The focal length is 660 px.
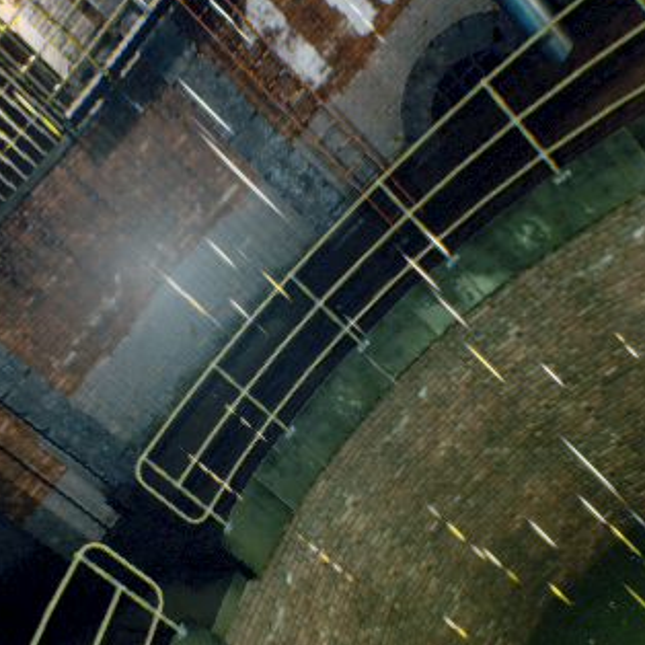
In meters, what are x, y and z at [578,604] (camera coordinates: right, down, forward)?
(3.84, 4.32, 9.73)

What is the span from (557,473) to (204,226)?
265 inches

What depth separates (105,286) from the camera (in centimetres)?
1074

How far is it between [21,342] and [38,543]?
3.87 m

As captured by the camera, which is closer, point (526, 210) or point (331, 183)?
point (526, 210)

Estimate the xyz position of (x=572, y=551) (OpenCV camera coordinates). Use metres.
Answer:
(3.65, 3.43, 9.61)

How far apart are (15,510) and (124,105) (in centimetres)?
658

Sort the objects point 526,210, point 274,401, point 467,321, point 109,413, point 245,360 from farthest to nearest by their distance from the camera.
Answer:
point 245,360 > point 109,413 > point 274,401 > point 467,321 > point 526,210

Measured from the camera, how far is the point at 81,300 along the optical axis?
1055cm

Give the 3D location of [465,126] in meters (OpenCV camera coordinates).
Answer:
(2.06, -2.79, 10.69)

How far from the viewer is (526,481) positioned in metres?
9.34

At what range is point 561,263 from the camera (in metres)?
8.36

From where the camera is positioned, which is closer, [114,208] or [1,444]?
[1,444]

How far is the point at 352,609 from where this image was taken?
8.05 metres

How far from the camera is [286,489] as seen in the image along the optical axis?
25.7 ft

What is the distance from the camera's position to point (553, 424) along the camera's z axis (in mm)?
9190

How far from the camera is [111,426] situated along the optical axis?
1032 centimetres

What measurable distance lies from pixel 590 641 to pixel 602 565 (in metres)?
1.29

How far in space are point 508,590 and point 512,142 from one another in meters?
6.21

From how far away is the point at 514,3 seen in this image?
9.45 metres

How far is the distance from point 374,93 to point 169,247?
399 centimetres

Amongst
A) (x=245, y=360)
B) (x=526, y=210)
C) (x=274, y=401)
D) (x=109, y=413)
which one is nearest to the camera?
(x=526, y=210)

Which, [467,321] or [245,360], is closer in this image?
[467,321]
